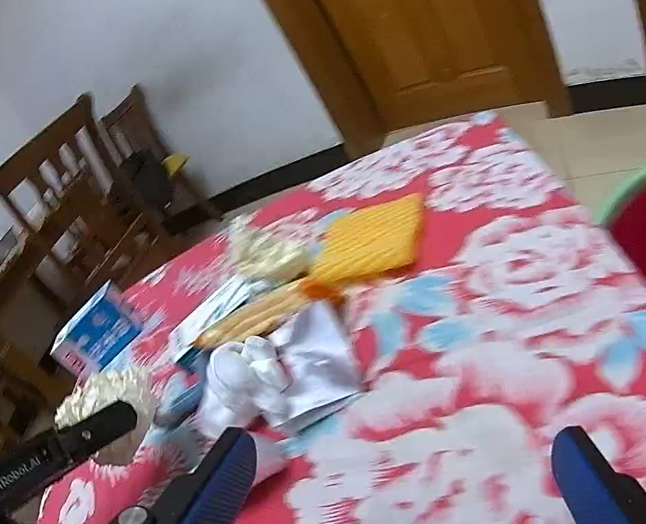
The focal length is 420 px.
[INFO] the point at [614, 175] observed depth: 1.04 m
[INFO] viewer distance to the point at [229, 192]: 2.31 m
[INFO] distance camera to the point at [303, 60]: 1.66 m
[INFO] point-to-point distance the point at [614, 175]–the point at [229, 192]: 1.89 m
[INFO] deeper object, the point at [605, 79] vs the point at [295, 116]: The point at [295, 116]
